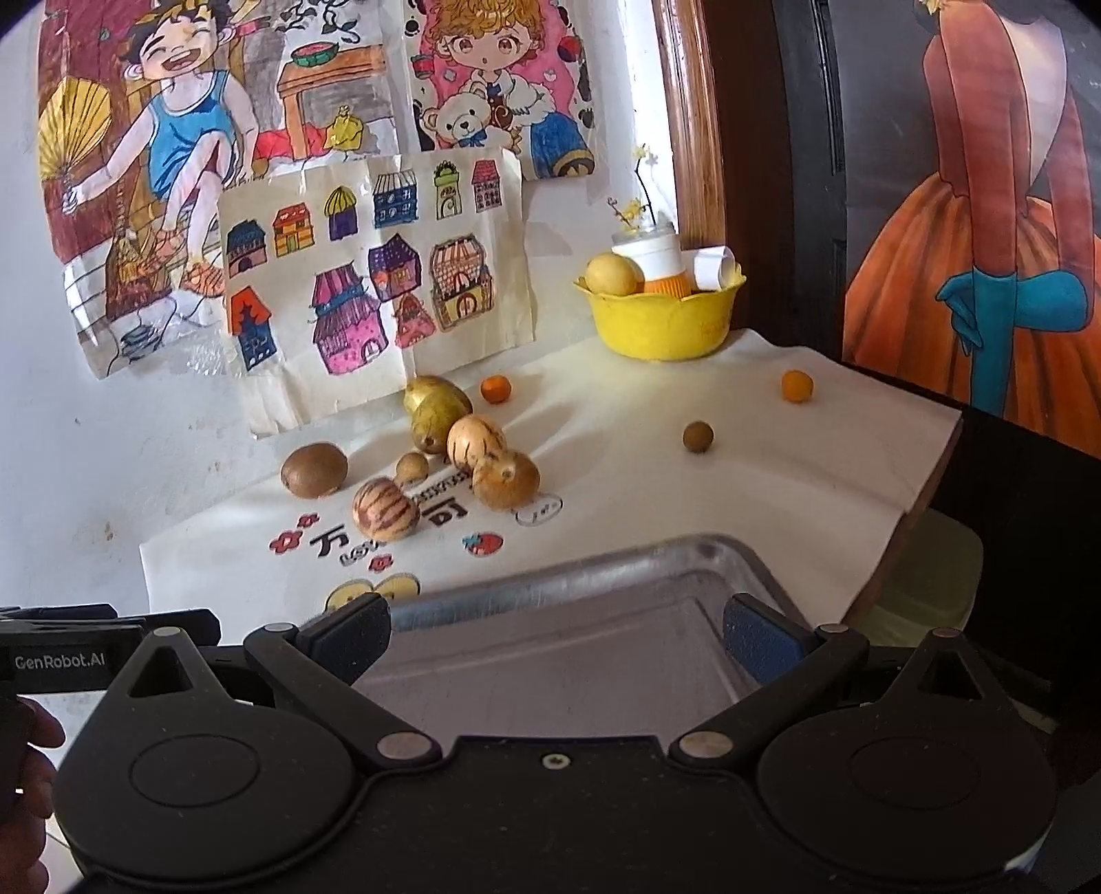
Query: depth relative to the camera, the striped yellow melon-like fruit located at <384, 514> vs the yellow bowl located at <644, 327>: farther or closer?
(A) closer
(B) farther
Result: A
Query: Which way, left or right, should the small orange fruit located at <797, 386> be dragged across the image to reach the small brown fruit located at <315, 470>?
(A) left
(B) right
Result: A
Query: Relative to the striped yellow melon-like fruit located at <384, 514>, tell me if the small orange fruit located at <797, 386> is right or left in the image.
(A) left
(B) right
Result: B
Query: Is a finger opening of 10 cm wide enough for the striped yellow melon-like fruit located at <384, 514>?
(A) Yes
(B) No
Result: A
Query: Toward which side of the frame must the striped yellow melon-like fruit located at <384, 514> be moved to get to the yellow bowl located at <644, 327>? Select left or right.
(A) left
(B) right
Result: B
